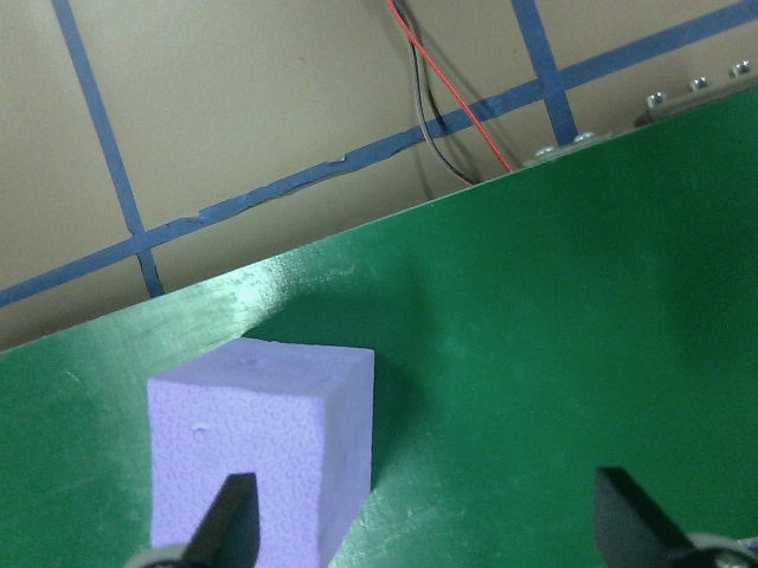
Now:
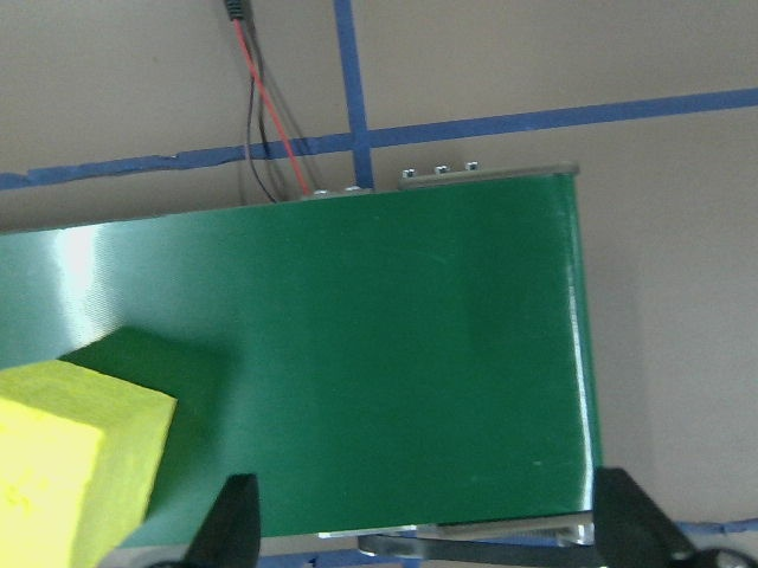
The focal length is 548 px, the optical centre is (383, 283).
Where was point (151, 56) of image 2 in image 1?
[296, 56]
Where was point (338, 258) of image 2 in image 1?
[591, 223]
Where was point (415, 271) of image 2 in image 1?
[697, 218]
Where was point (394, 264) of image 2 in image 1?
[668, 214]
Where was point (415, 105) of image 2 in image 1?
[611, 25]
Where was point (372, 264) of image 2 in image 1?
[638, 221]
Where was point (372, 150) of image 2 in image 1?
[567, 93]
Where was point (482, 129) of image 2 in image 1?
[705, 30]
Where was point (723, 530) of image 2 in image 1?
out of view
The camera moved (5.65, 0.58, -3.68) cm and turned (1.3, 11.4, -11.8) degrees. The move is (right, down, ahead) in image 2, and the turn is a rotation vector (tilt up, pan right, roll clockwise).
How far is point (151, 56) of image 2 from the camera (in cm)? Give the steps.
In image 1: (296, 56)
Lens distortion: small
Without the rotation = (296, 56) rotated by (-1.3, -11.4, 11.8) degrees = (231, 36)
Shift in x = 231 - 151 = 80 px
Pixels from centre = 231 - 383 = -152 px
Depth = (focal length * move right - pixels from centre * move ahead) / shift = (548 * 5.65 - (-152) * (-3.68)) / 80 = (3096.2 - 559.36) / 80 = 2536.84 / 80 = 31.7 cm
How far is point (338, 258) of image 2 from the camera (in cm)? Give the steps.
In image 1: (591, 223)
Lens distortion: small
Without the rotation = (591, 223) rotated by (-1.3, -11.4, 11.8) degrees = (480, 269)
Shift in x = 480 - 338 = 142 px
Pixels from centre = 480 - 383 = 97 px
Depth = (focal length * move right - pixels from centre * move ahead) / shift = (548 * 5.65 - 97 * (-3.68)) / 142 = (3096.2 - (-356.96)) / 142 = 3453.16 / 142 = 24.3 cm
